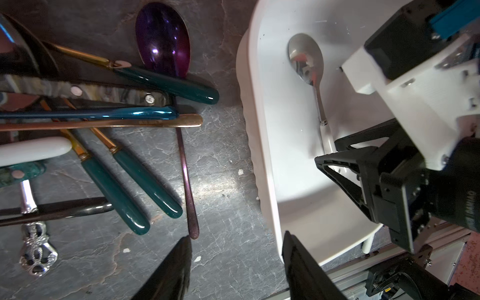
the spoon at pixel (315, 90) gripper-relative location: Right: 3.5 inches / up: 2.2 inches / forward: 5.5 inches
